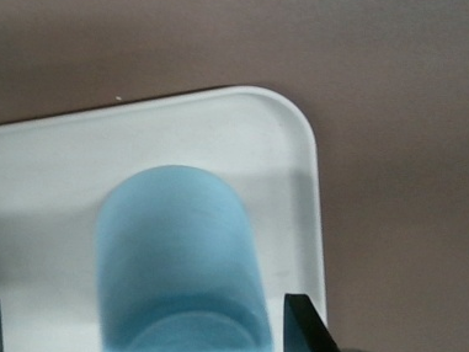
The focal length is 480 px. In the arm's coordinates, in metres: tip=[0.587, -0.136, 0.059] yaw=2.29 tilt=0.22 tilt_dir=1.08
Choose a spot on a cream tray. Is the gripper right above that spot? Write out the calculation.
Cream tray: at (22, 181)
Going straight down, the gripper lands at: (144, 305)
Offset right in the picture ≈ -0.053 m
Offset up in the picture ≈ 0.021 m
Picture right, in the arm's axes = (cos(yaw), sin(yaw)) = (cos(2.29), sin(2.29)) = (-0.659, 0.752)
Picture up, in the arm's axes = (-sin(yaw), cos(yaw)) = (-0.752, -0.659)
Move = offset right × picture right + offset up × picture up = -0.053 × (-0.659, 0.752) + 0.021 × (-0.752, -0.659) = (0.019, -0.054) m
New position = tip + move = (0.587, -0.136) + (0.019, -0.054) = (0.606, -0.190) m
Length of the move = √(0.019² + (-0.054)²) = 0.057 m
Lined up (within 0.02 m)? 0.057 ≥ 0.02, so no
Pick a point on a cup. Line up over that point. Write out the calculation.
Cup: at (181, 297)
Going straight down, the gripper lands at: (144, 305)
Offset right in the picture ≈ 0.012 m
Offset up in the picture ≈ 0.015 m
Picture right, in the arm's axes = (cos(yaw), sin(yaw)) = (cos(2.29), sin(2.29)) = (-0.659, 0.752)
Picture up, in the arm's axes = (-sin(yaw), cos(yaw)) = (-0.752, -0.659)
Move = offset right × picture right + offset up × picture up = 0.012 × (-0.659, 0.752) + 0.015 × (-0.752, -0.659) = (-0.019, -0.001) m
New position = tip + move = (0.587, -0.136) + (-0.019, -0.001) = (0.568, -0.137) m
Length of the move = √((-0.019)² + (-0.001)²) = 0.019 m
Lined up before moving (within 0.02 m)? 0.019 < 0.02, so yes
